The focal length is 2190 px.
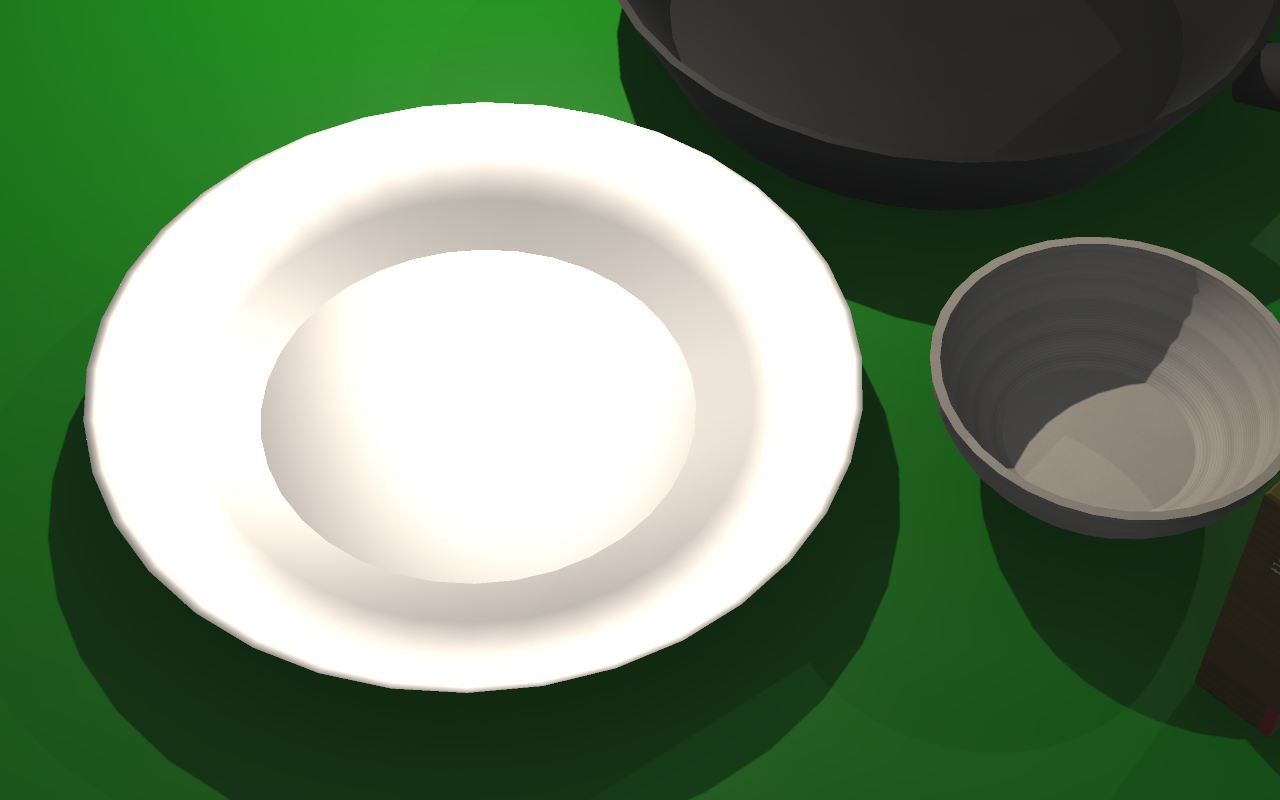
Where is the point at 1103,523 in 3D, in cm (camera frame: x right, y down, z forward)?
(12.9, 3.4, 61.1)

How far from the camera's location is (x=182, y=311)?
2.230 ft

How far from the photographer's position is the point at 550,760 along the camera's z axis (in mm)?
596

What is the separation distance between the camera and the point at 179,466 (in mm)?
643

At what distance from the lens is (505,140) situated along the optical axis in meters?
0.727

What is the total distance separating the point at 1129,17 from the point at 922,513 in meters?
0.243

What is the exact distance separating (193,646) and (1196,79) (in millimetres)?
390

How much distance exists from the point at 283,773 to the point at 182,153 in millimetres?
250

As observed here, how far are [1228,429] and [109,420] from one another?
1.098ft

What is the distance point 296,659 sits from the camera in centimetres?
58.8

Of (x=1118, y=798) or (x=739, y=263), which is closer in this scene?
(x=1118, y=798)

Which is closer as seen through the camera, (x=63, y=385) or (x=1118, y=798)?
(x=1118, y=798)

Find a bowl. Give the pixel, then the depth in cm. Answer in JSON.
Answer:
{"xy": [1111, 386], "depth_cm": 68.0}

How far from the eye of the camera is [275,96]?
76.8 centimetres

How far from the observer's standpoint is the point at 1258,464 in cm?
63.9

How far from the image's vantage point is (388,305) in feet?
2.293

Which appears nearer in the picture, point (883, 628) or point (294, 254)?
point (883, 628)

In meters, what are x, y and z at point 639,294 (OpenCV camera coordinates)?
(0.000, -0.034, 0.703)
